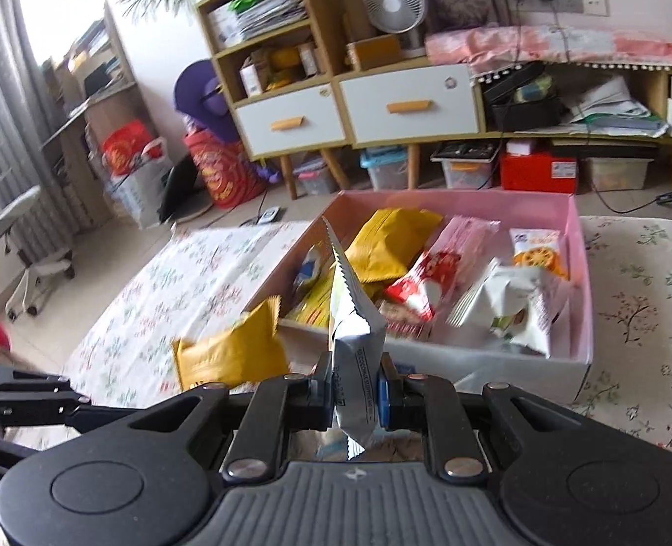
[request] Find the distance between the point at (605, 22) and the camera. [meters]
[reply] Somewhere near 0.688 m.
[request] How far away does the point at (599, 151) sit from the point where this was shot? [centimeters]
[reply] Roughly 76.0 cm from the viewpoint.
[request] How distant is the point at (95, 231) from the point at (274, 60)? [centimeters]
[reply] Estimated: 167.7 cm.
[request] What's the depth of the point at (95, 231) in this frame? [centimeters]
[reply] About 199.4 cm.
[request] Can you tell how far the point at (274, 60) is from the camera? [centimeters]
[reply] Approximately 108.4 cm.
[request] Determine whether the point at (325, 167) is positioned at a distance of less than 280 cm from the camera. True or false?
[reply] True.
